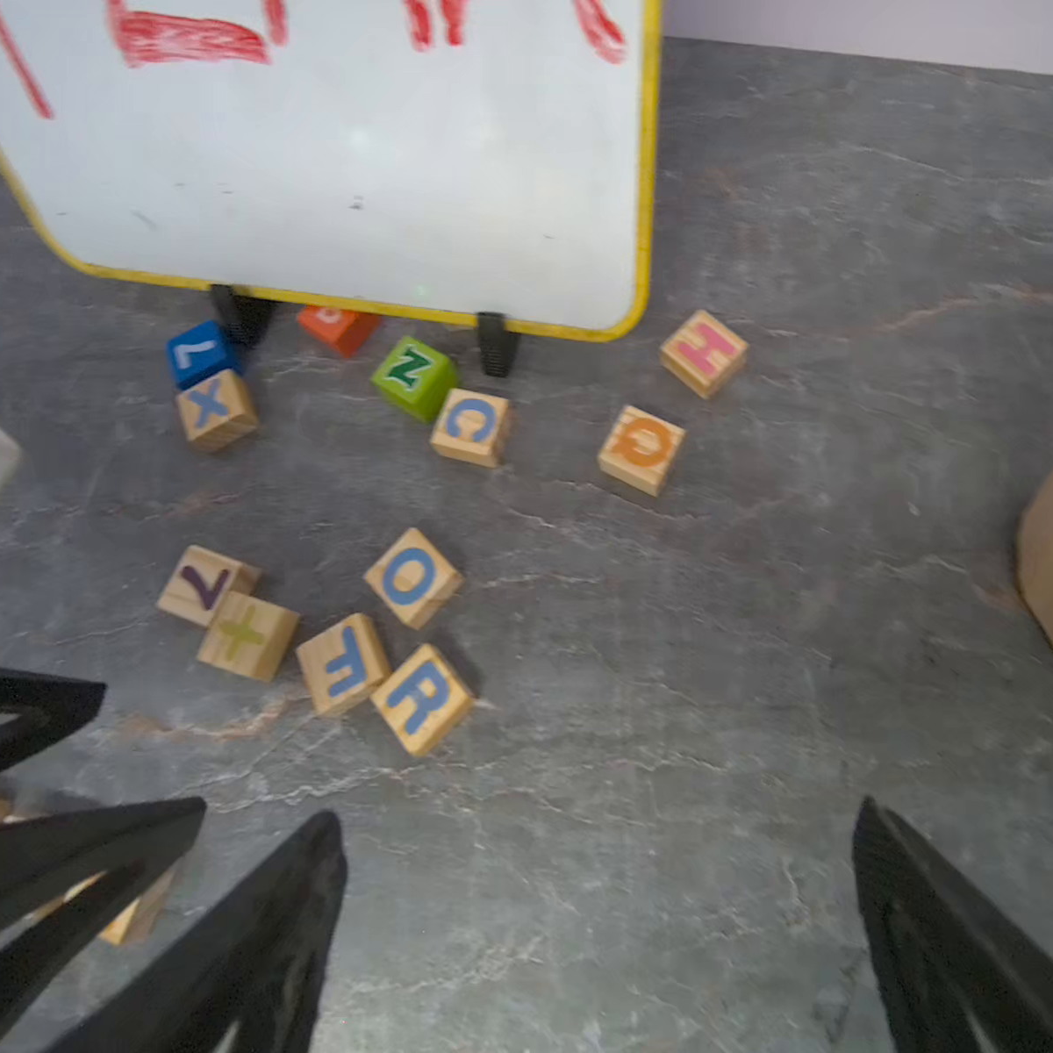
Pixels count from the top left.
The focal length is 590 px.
A vertical line starts at the photo's centre and slides sideways. To reach a side edge without ever crossing the blue-lettered cube at (343, 660), which way should it slide, right or left?
Right
Where should a highlight box go to cover the blue-lettered cube at (343, 660), right or left?
Left
